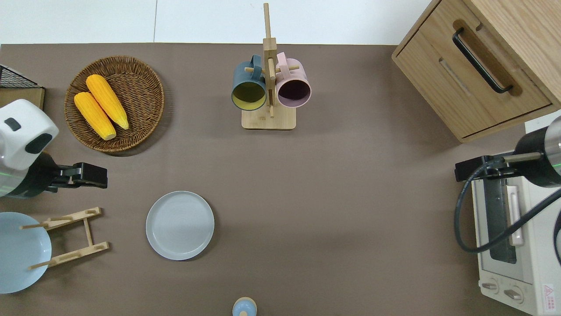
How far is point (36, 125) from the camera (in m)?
0.363
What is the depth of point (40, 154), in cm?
42.1
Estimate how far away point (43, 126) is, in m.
0.368
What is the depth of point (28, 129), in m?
0.359
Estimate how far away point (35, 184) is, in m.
0.411
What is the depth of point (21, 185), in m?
0.392
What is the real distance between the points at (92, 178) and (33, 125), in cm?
12.7
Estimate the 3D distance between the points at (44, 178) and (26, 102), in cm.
10.8
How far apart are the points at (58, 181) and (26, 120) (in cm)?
12.8
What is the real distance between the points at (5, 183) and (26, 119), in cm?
8.1
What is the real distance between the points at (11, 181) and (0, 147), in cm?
6.1
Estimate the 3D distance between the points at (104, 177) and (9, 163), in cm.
17.6
